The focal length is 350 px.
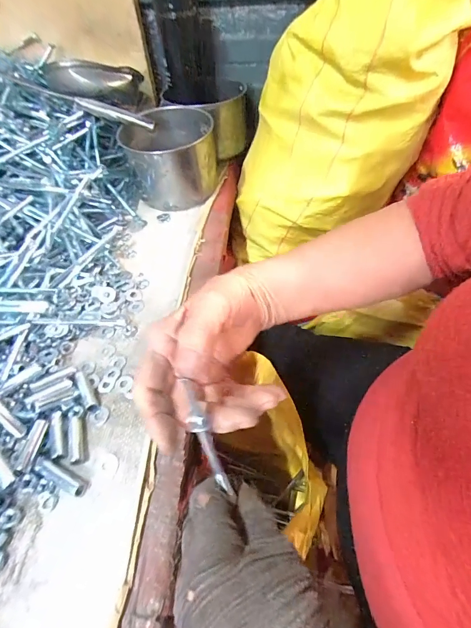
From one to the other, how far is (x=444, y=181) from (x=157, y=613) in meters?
0.401

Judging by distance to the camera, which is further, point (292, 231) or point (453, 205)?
point (292, 231)

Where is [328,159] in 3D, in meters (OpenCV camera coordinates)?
(0.123, -0.204, 0.462)

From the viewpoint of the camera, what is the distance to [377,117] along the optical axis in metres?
0.429

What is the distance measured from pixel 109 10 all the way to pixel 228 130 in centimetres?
22.2

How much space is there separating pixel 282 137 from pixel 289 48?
100 millimetres

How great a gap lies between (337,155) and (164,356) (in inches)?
14.22

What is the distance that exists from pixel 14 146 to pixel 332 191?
433 mm

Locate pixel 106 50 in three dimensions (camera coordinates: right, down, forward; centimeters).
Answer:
(-19.8, -40.5, 53.6)

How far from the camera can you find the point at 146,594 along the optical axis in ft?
0.804

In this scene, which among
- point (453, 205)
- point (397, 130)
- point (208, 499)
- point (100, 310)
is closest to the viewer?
point (208, 499)

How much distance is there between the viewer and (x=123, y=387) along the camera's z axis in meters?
0.342

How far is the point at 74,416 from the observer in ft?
1.056

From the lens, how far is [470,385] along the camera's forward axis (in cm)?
19.2

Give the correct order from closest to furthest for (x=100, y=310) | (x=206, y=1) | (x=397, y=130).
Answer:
(x=100, y=310)
(x=397, y=130)
(x=206, y=1)

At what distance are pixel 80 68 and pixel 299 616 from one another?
1.997ft

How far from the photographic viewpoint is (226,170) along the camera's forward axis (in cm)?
57.4

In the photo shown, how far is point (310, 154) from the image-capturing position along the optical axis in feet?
1.564

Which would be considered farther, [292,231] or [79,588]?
[292,231]

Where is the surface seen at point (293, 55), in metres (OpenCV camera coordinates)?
(0.072, -0.321, 0.434)

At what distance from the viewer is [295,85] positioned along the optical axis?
0.456 metres

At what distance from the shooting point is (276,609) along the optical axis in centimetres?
18.7

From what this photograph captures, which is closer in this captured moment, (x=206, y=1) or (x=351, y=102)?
(x=351, y=102)
